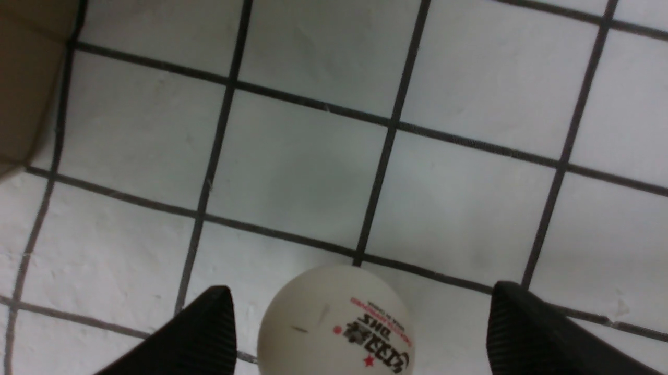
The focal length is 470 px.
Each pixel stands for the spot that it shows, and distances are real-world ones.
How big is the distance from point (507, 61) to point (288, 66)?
0.213 ft

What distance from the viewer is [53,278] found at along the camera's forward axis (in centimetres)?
15.4

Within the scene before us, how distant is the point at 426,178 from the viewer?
0.145 meters

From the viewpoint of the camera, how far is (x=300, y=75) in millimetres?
143

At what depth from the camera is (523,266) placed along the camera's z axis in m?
0.146

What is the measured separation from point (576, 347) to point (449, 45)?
9.2 centimetres

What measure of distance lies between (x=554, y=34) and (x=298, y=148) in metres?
0.082

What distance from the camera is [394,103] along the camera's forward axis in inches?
5.62

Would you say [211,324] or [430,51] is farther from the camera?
[430,51]

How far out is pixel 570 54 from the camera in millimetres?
139

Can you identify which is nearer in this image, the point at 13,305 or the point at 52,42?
the point at 52,42

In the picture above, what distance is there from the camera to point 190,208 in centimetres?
14.9

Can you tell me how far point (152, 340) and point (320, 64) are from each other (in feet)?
0.297

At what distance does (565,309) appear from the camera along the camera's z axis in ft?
0.484

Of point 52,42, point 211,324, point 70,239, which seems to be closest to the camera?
point 211,324

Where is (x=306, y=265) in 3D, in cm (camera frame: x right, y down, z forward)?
(-1.2, 2.2, 14.9)

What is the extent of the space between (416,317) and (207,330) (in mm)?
73

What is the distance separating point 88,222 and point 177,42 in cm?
6.3

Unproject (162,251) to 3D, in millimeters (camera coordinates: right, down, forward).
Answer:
(-58, 18, 151)

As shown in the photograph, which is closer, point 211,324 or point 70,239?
point 211,324

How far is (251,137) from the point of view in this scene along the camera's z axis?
0.478 ft

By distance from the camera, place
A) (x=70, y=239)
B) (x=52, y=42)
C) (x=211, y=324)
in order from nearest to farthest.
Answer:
(x=211, y=324) → (x=52, y=42) → (x=70, y=239)

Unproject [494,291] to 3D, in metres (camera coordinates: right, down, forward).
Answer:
(0.035, 0.023, 0.112)
